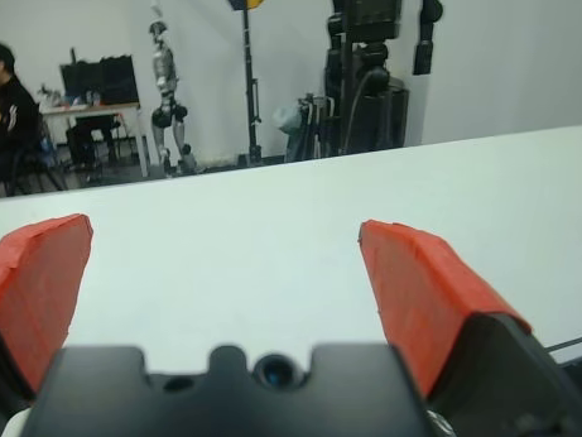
Q1. In this image, is the surface at (83, 166) over 2 meters away from the camera?
A1. Yes

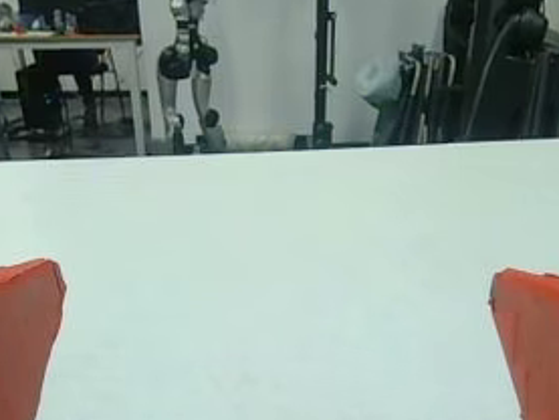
Q2. In this image, is the surface at (214, 178) over 1 meter away from the camera?
A2. No

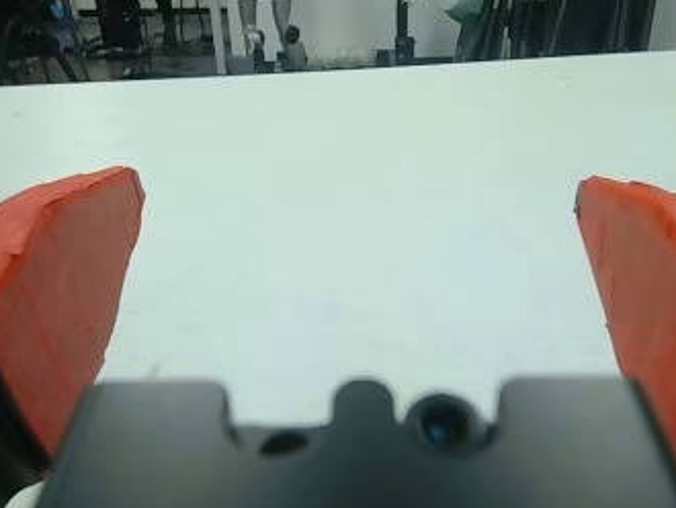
Q3. In this image, is the surface at (478, 29) over 5 meters away from the camera?
A3. No

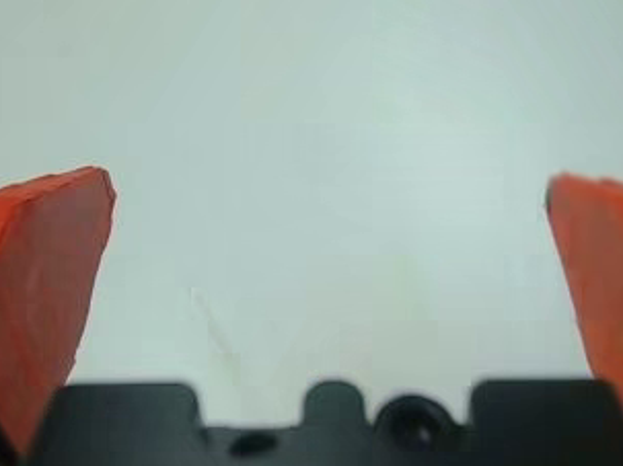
Q4. In this image, is the surface at (424, 120) over 0.14 meters away from the camera?
A4. Yes

